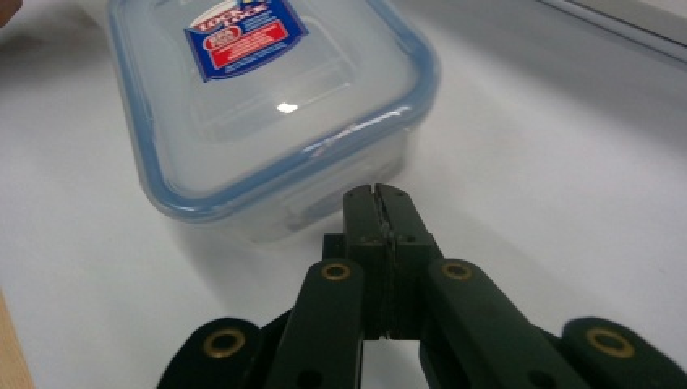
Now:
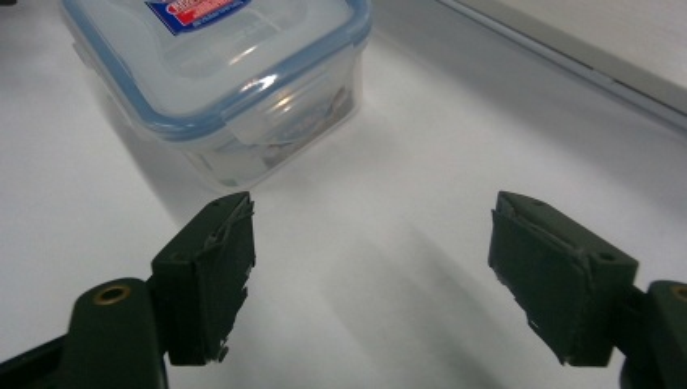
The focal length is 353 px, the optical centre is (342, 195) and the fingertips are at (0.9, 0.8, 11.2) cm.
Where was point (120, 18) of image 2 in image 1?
[155, 45]
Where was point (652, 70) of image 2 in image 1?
out of view
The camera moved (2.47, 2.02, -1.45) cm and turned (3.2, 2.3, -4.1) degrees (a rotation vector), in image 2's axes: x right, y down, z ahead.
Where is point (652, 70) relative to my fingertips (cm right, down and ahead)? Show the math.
In image 1: out of view, so can't triangulate
Estimated depth ≈ 14.5 cm
Right of the camera ≈ 12.9 cm
Down from the camera ≈ -5.2 cm
Offset = (right, down, depth) − fingertips = (12.9, -5.2, 14.5) − (0.9, 0.8, 11.2) = (12.0, -6.0, 3.3) cm
Is that point where the fingertips would close? no
